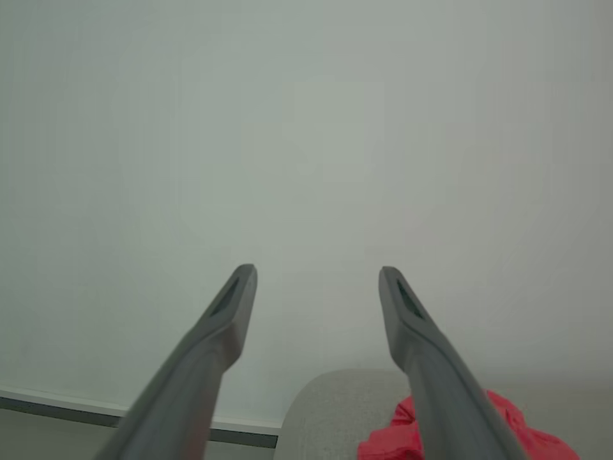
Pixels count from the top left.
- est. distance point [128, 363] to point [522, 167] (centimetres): 88
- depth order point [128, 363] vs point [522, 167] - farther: point [128, 363]
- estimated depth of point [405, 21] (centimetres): 49
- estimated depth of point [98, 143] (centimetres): 58
